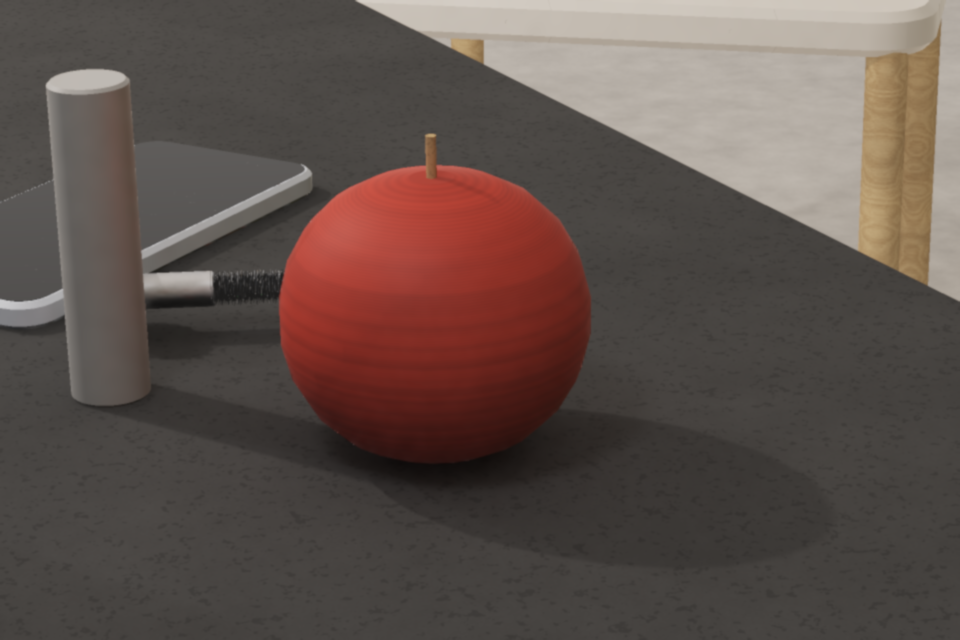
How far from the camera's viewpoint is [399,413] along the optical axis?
568mm

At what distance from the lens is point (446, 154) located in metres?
0.832

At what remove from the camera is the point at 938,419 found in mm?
619

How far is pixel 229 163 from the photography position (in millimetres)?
799

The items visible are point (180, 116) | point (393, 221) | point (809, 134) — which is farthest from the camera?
point (809, 134)

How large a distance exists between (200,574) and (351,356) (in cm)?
6.1

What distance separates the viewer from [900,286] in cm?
70.7

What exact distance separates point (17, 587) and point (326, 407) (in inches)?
3.30

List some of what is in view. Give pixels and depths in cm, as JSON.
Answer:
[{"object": "phone", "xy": [171, 219], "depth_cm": 74.8}]

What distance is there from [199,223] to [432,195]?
0.605 ft

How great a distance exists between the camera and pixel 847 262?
0.726 metres

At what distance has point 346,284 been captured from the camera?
56.6 cm

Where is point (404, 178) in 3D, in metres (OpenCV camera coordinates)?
(-0.018, -0.033, 0.584)

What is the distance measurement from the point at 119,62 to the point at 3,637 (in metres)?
0.460

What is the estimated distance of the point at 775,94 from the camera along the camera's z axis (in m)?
3.097

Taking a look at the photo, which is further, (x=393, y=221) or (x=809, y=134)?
(x=809, y=134)

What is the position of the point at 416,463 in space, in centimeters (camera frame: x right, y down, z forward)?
(-1.5, 3.5, 59.9)
